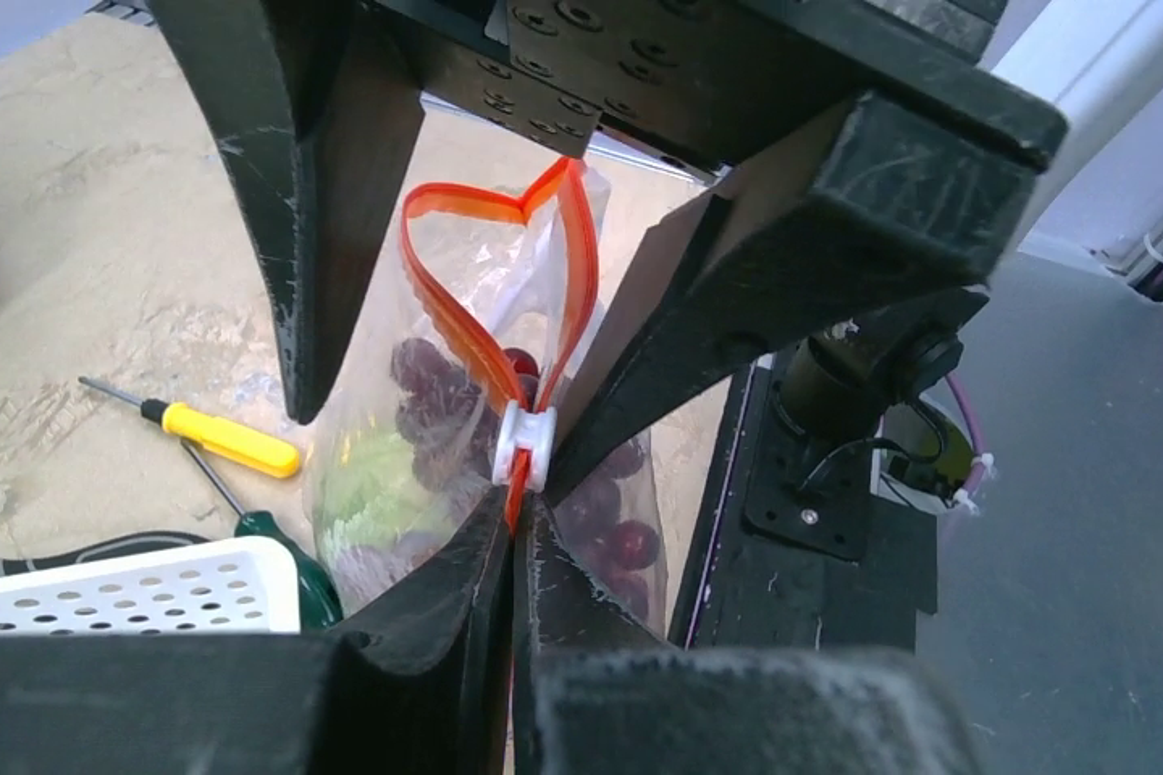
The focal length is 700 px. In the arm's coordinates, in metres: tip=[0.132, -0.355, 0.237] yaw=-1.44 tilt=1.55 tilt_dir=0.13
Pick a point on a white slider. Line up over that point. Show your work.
White slider: at (525, 444)
Where the gripper would land: (502, 762)
Offset right in the picture: about 0.001 m
Offset up in the picture: about 0.012 m
Picture right, in the arm's axes = (cos(yaw), sin(yaw)) = (cos(-1.44), sin(-1.44)) = (0.130, -0.991)
Picture up, in the arm's axes = (-sin(yaw), cos(yaw)) = (0.991, 0.130)
Move = offset right * picture right + offset up * picture up = 0.001 * (0.130, -0.991) + 0.012 * (0.991, 0.130) = (0.012, 0.001) m
Goal = tip + move = (0.132, -0.355) + (0.012, 0.001) = (0.144, -0.354) m
Distance to move = sqrt(0.012^2 + 0.001^2) = 0.012 m
Lined up to begin with (within 0.02 m)? 0.012 < 0.02, so yes
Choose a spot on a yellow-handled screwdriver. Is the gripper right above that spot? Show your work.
Yellow-handled screwdriver: at (215, 438)
Where the gripper would land: (502, 762)
Offset right in the picture: about -0.170 m
Offset up in the picture: about 0.156 m
Picture right, in the arm's axes = (cos(yaw), sin(yaw)) = (cos(-1.44), sin(-1.44)) = (0.130, -0.991)
Picture up, in the arm's axes = (-sin(yaw), cos(yaw)) = (0.991, 0.130)
Move = offset right * picture right + offset up * picture up = -0.170 * (0.130, -0.991) + 0.156 * (0.991, 0.130) = (0.132, 0.189) m
Goal = tip + move = (0.132, -0.355) + (0.132, 0.189) = (0.264, -0.166) m
Distance to move = sqrt(0.132^2 + 0.189^2) = 0.231 m
Lined up (within 0.02 m)? 0.231 >= 0.02, so no
